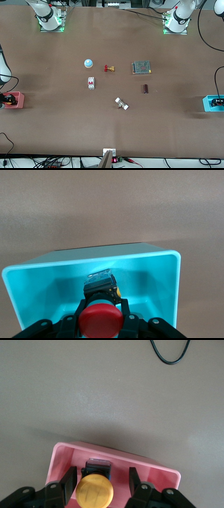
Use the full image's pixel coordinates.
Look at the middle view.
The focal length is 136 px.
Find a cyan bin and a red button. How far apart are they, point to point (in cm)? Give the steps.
Cyan bin: at (165, 274), depth ≈ 13.4 cm
Red button: at (100, 321), depth ≈ 11.1 cm
Gap in the image plane ≈ 7.1 cm
Depth gap = 13.4 - 11.1 = 2.3 cm
Total distance = √(gap in the image plane² + depth gap²) = √(7.1² + 2.3²) = 7.5 cm
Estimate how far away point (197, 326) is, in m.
0.225
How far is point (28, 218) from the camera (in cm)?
16.1
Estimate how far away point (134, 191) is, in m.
0.159
